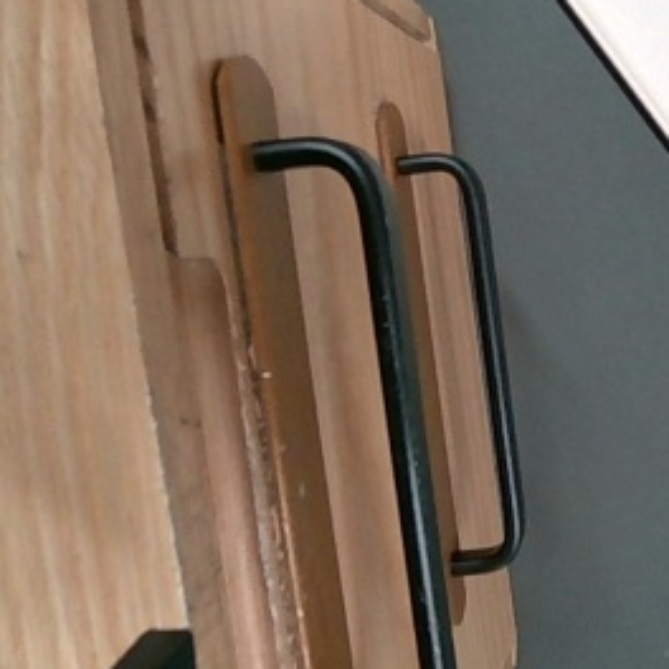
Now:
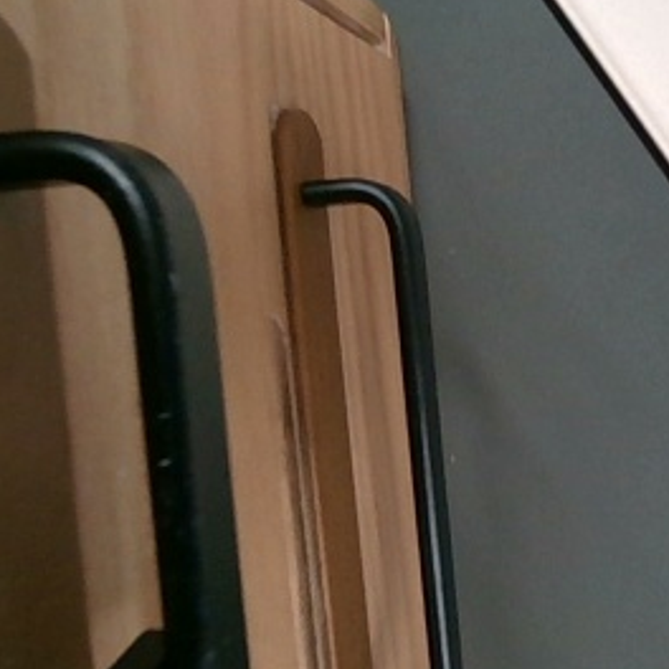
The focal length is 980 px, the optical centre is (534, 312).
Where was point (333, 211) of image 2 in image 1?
[415, 178]
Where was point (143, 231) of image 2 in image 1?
[366, 194]
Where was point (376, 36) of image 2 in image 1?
[425, 35]
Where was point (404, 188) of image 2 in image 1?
[450, 157]
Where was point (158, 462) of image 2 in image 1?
[381, 326]
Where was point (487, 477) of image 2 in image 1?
[523, 386]
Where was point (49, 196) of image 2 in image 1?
[287, 174]
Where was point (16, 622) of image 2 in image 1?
[294, 425]
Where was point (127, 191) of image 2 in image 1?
[356, 171]
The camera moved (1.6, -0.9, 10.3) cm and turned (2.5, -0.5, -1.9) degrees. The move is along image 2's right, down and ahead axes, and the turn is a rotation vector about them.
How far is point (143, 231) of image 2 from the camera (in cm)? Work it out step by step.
In image 1: (366, 194)
Lens distortion: small
Corrected for the turn = (366, 194) rotated by (-2.5, 0.5, 1.9) degrees = (379, 232)
Parallax in x = 379 - 143 = 236 px
Pixels from centre = 379 - 534 = -155 px
Depth = (focal length * move right - pixels from centre * move ahead) / parallax = (980 * 1.6 - (-155) * 10.3) / 236 = (1568 - (-1596.5)) / 236 = 3164.5 / 236 = 13.4 cm
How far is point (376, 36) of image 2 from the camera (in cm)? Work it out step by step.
In image 1: (425, 35)
Lens distortion: small
Corrected for the turn = (425, 35) rotated by (-2.5, 0.5, 1.9) degrees = (443, 78)
Parallax in x = 443 - 376 = 67 px
Pixels from centre = 443 - 534 = -91 px
Depth = (focal length * move right - pixels from centre * move ahead) / parallax = (980 * 1.6 - (-91) * 10.3) / 67 = (1568 - (-937.3)) / 67 = 2505.3 / 67 = 37.4 cm
